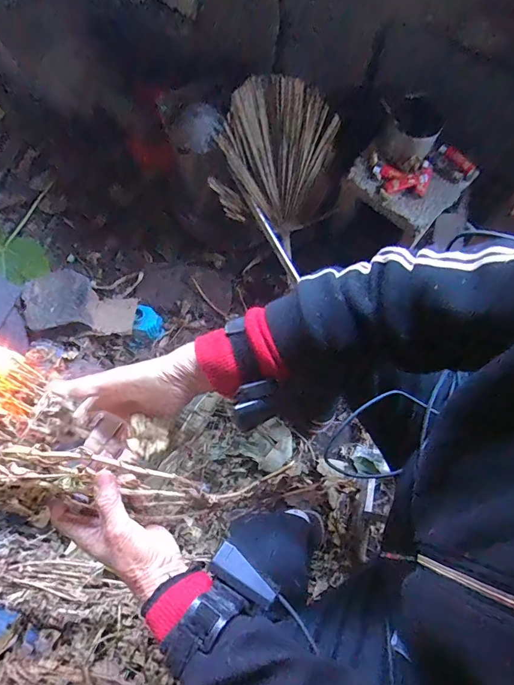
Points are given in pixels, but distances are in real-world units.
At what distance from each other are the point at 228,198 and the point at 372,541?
773 mm

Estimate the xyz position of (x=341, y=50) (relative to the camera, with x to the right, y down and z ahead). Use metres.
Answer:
(0.181, -0.617, 0.884)

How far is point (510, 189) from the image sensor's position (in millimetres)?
898

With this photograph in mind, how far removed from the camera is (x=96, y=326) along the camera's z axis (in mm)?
814

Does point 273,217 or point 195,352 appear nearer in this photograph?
point 195,352

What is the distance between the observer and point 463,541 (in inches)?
9.00

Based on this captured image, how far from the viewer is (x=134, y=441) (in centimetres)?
38.5

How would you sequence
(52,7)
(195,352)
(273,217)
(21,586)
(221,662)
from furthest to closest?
(52,7) > (273,217) > (21,586) > (195,352) > (221,662)

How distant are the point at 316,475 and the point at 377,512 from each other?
16.1 cm

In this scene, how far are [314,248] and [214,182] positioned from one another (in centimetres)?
33.1

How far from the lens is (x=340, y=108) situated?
3.390 feet

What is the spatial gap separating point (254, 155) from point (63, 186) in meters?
0.561

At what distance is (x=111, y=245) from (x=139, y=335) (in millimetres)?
260

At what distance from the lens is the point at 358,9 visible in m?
0.780

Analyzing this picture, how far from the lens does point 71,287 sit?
2.687 ft

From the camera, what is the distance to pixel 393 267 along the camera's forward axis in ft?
1.083

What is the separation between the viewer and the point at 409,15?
0.713 meters

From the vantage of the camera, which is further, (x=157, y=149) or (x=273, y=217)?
(x=157, y=149)

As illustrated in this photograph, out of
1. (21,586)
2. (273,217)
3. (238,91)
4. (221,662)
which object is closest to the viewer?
(221,662)

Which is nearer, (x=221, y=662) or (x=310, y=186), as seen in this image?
(x=221, y=662)

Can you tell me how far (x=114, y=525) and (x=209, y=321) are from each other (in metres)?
0.619

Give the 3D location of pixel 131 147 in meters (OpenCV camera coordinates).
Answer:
(-0.302, -0.468, 1.005)

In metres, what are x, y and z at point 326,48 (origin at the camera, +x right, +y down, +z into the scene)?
(0.151, -0.629, 0.898)
